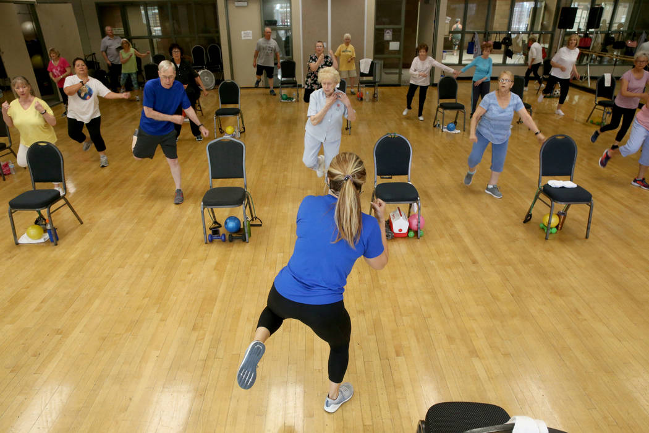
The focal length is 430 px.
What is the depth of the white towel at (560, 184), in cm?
448.8
